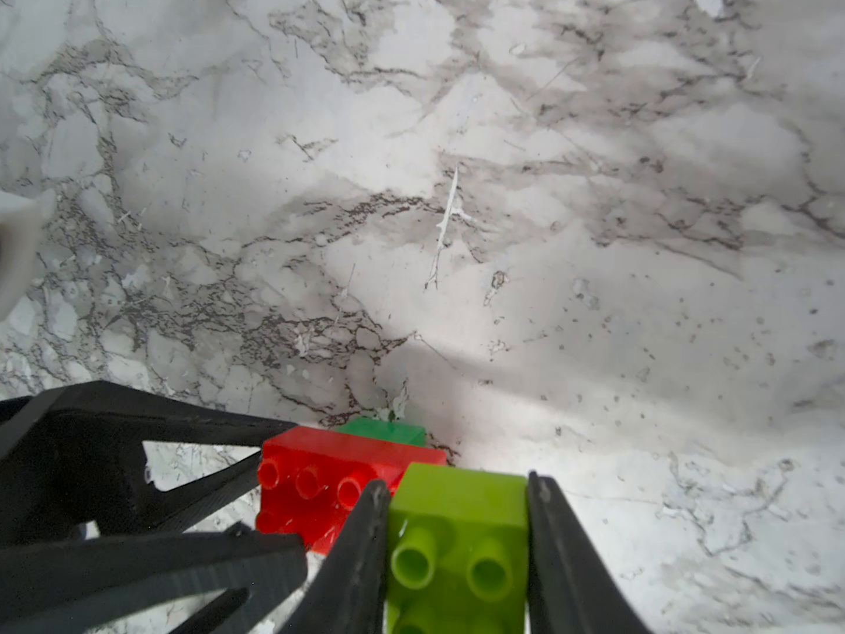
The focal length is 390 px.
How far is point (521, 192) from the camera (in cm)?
15.3
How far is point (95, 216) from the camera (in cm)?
23.4
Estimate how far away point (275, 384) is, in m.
0.188
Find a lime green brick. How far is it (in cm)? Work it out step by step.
Pixel: (456, 513)
Edges: (389, 548), (527, 552)
Span in the image = √((527 - 389)² + (552 - 548)²) = 138 px
Real span ≈ 2.6 cm
Distance from the camera = focal length · real span / span in the image = 390 · 2.6 / 138 = 7.3 cm
